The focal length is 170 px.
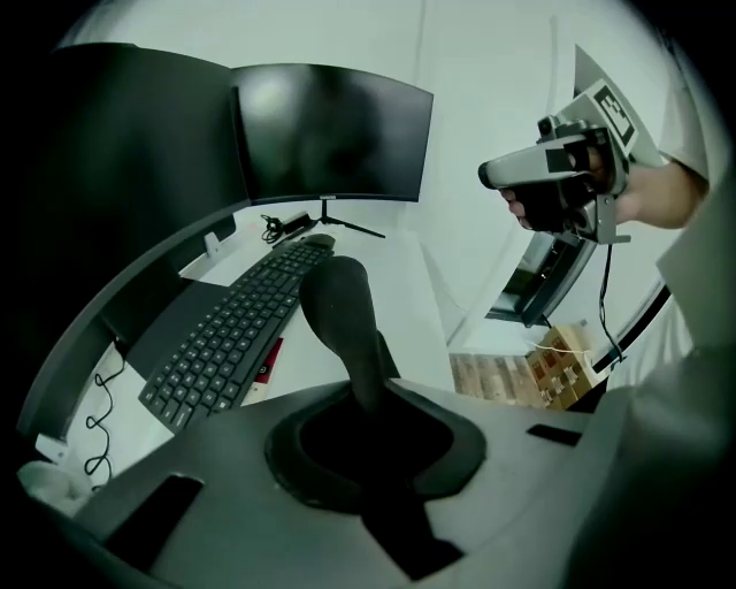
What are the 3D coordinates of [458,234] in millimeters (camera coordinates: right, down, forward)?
(360, -239, 632)

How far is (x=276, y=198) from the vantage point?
390 mm

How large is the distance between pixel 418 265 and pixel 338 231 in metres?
0.265

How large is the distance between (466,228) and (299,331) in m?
0.691

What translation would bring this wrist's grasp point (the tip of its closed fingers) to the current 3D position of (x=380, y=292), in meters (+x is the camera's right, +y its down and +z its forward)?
(0.013, -0.055, 0.210)

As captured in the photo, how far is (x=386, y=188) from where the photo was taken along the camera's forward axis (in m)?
0.482

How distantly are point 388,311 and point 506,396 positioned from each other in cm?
115.9

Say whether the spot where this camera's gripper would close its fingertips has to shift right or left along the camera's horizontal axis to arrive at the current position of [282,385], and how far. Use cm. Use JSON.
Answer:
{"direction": "left", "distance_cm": 10.8}

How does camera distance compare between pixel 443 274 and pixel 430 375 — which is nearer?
pixel 430 375

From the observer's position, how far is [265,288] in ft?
0.877

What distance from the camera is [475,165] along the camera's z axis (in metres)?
0.462

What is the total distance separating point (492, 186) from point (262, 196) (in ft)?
1.593

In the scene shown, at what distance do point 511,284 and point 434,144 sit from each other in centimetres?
147.9

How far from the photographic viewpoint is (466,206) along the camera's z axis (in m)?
0.560

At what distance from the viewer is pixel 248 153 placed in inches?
11.71

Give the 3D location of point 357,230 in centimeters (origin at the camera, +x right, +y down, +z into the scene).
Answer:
(-3.7, -20.3, 53.9)

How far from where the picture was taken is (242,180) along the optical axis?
0.284 metres

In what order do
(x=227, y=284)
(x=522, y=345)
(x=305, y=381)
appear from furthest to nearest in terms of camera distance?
(x=522, y=345), (x=227, y=284), (x=305, y=381)

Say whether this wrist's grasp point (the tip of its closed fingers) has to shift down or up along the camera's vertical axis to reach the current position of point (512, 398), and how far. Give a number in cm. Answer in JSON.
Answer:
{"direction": "down", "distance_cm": 60.6}

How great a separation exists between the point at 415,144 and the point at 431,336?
541 millimetres

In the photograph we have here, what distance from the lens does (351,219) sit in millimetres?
640

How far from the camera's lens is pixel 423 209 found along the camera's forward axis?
0.595m

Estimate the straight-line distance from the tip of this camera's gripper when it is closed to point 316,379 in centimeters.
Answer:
11.5

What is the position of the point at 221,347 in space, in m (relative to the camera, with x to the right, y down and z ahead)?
(-0.184, 0.068, 0.174)

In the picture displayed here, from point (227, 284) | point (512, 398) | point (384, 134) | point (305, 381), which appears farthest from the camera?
point (512, 398)

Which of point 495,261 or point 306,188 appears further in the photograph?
point 495,261

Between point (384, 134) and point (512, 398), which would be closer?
point (384, 134)
